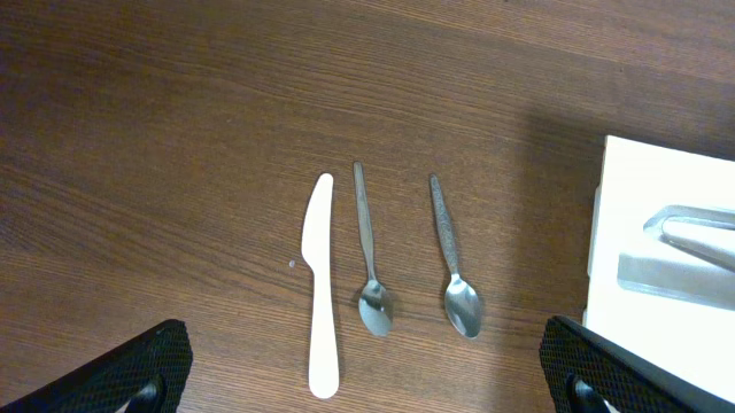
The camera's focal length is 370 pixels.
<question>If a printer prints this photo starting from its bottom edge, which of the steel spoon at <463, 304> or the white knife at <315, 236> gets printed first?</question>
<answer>the steel spoon</answer>
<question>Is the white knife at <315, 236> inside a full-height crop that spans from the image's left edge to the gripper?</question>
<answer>yes</answer>
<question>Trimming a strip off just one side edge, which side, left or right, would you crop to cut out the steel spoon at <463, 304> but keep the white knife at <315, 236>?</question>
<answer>right</answer>
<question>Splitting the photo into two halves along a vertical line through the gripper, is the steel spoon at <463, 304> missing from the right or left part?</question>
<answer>left</answer>
